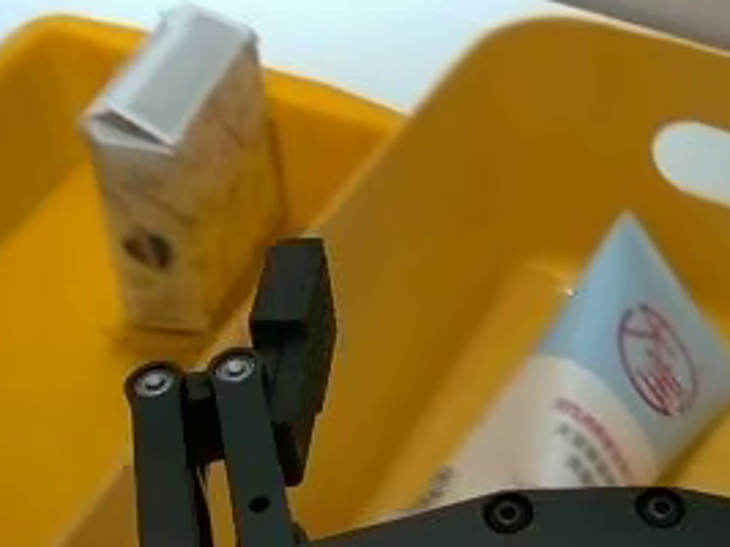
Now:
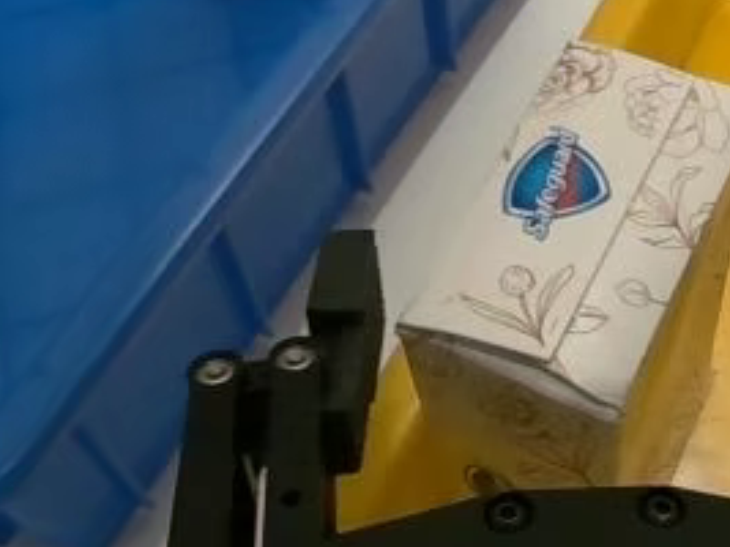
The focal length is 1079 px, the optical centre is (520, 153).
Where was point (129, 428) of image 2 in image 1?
out of view
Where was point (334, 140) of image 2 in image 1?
out of view
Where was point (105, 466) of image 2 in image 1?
out of view
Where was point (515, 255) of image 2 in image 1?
out of view
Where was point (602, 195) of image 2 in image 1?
out of view
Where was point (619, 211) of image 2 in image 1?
out of view
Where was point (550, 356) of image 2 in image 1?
out of view
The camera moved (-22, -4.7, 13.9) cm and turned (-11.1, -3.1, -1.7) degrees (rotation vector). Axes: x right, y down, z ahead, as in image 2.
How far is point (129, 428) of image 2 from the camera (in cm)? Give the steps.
Same point in image 1: out of view, so can't triangulate
Estimated depth: about 21.7 cm
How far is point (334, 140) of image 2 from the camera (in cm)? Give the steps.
Same point in image 1: out of view, so can't triangulate
Estimated depth: about 25.7 cm
